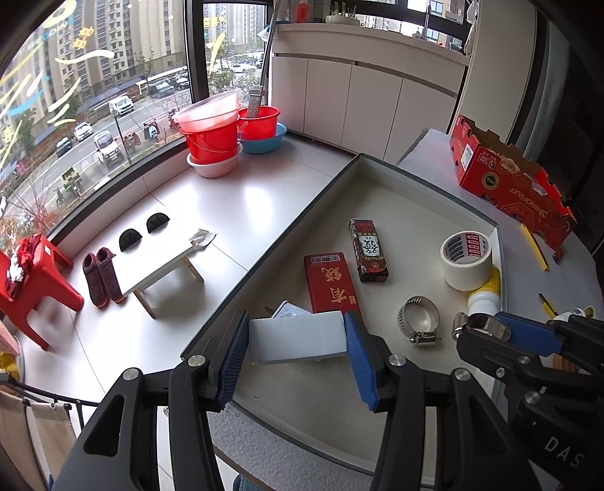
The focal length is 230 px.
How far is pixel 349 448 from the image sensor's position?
0.112 meters

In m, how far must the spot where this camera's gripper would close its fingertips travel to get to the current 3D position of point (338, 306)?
0.044

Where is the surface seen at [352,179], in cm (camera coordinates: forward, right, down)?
(27.0, 6.9, -9.7)

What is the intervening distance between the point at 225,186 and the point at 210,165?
0.149 metres

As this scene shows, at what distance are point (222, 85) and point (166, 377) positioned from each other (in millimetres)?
1642

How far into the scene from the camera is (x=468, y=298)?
18.0cm

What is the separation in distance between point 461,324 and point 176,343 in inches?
30.60

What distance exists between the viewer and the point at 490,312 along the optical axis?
0.456ft

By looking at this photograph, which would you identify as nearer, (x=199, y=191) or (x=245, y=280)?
(x=245, y=280)

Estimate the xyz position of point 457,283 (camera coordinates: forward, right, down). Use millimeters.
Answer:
(171, 144, 23)

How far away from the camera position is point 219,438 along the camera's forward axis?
4.46 inches

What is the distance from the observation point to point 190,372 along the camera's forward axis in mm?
69

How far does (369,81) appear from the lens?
0.909 m

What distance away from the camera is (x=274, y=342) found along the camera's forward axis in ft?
0.356

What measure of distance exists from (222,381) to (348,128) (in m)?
1.435

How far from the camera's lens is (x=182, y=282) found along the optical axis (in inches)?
31.31

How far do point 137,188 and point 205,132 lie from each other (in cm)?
50.9

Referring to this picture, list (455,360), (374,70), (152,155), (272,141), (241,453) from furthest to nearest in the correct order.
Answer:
(272,141) → (152,155) → (374,70) → (455,360) → (241,453)

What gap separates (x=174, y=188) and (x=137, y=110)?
1.808 feet

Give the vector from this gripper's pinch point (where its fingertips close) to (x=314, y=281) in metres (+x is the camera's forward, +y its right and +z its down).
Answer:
(0.044, 0.014, -0.017)

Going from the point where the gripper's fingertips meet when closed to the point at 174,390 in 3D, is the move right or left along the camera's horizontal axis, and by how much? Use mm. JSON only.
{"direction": "left", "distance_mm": 39}

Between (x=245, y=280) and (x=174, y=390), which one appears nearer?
(x=174, y=390)

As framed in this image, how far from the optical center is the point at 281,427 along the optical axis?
0.112m

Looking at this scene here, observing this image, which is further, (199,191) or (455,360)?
(199,191)

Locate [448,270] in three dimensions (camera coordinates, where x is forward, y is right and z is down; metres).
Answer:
(0.175, 0.136, 0.012)

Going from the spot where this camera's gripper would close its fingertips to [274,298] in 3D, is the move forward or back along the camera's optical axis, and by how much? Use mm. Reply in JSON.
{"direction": "forward", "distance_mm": 46}

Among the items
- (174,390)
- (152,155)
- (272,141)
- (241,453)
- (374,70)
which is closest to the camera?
(174,390)
